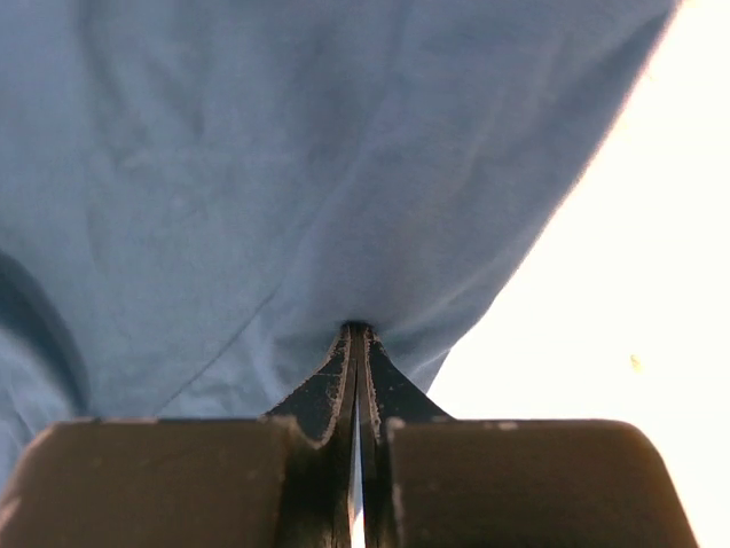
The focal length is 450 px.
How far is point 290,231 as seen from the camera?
14.8cm

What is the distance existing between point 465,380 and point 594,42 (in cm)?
11.7

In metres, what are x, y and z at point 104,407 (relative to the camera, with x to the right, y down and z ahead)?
(-0.100, 0.051, 0.170)

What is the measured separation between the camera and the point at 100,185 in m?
0.15

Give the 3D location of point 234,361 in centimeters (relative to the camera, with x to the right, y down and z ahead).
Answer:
(-4.7, 3.1, 16.0)

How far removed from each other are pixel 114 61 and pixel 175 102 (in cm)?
2.2

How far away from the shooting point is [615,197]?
14.7 cm

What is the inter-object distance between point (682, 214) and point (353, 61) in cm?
11.9

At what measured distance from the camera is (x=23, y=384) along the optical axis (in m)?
0.17

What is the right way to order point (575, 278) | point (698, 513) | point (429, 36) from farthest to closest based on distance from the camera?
1. point (698, 513)
2. point (575, 278)
3. point (429, 36)

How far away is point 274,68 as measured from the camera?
0.448ft

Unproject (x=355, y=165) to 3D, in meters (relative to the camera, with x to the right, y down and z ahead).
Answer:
(-0.003, -0.034, 0.142)

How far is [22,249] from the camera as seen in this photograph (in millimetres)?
155

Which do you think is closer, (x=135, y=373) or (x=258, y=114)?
(x=258, y=114)

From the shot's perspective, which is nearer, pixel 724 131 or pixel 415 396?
pixel 415 396

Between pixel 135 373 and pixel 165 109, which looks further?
pixel 135 373

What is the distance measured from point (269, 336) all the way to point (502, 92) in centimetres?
10.7

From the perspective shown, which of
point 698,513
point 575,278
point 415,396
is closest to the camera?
point 415,396

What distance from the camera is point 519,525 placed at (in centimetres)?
2.9

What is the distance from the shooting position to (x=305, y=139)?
5.58 inches

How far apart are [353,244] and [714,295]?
12.8 centimetres

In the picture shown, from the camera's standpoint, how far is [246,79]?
0.14 m

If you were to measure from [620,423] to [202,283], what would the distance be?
0.14 m
